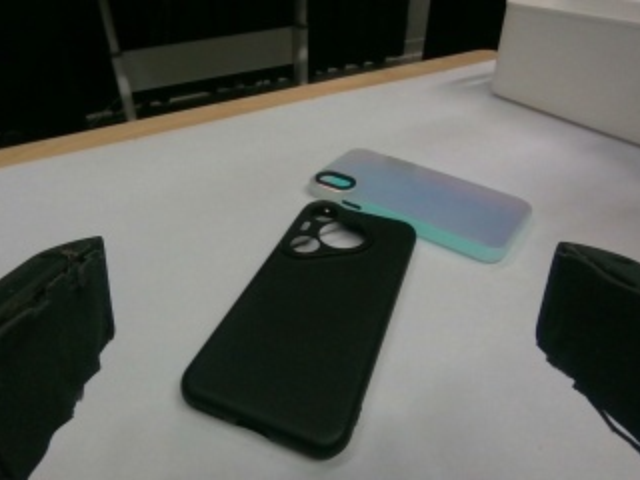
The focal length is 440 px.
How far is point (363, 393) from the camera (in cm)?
18.6
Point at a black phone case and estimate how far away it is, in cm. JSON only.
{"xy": [279, 371], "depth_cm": 19.3}
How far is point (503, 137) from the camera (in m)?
0.402
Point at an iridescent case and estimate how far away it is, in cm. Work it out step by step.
Position in the image: (469, 217)
Edges: (329, 165), (514, 235)
Apparent size = √((514 - 329)² + (235 - 165)²) = 198 px
Real size ≈ 14.2 cm
Distance = focal length · real size / apparent size = 440 · 14.2 / 198 = 31.6 cm
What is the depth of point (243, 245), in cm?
28.3
